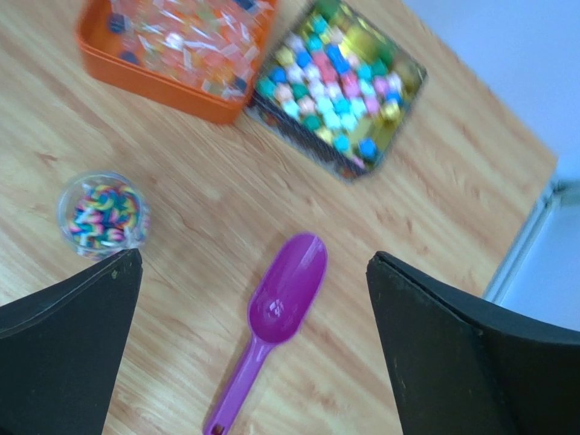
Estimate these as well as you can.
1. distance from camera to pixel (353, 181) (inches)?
Pixel (353, 181) sits about 19.4 inches away.
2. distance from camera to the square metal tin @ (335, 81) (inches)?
The square metal tin @ (335, 81) sits about 19.6 inches away.
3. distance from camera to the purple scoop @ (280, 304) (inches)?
The purple scoop @ (280, 304) sits about 15.9 inches away.
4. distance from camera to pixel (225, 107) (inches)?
Pixel (225, 107) sits about 16.0 inches away.
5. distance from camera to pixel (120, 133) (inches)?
Pixel (120, 133) sits about 16.2 inches away.
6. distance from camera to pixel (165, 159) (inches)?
Pixel (165, 159) sits about 16.7 inches away.
